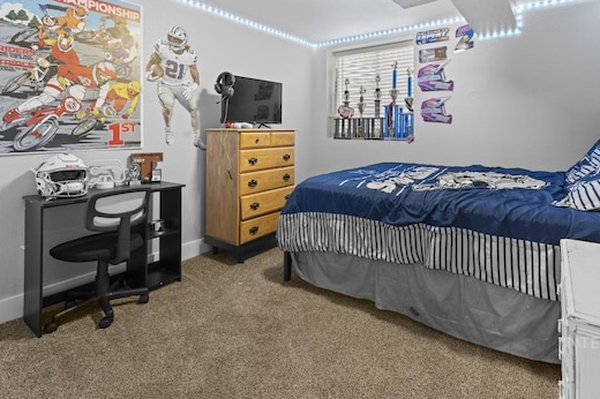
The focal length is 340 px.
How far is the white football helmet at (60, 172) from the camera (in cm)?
216.0
